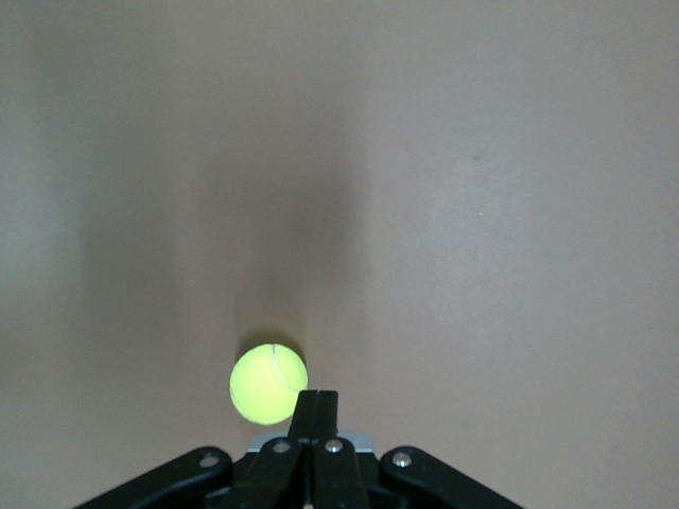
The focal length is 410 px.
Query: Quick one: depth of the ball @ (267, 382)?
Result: Around 32.6 cm
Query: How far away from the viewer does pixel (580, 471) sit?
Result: Around 35.8 cm
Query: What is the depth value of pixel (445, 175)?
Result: Around 32.7 cm
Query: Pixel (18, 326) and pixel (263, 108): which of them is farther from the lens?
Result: Pixel (18, 326)
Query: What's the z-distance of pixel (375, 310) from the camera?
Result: Around 35.3 cm
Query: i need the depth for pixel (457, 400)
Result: Around 35.9 cm
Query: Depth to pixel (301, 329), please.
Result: Around 36.2 cm
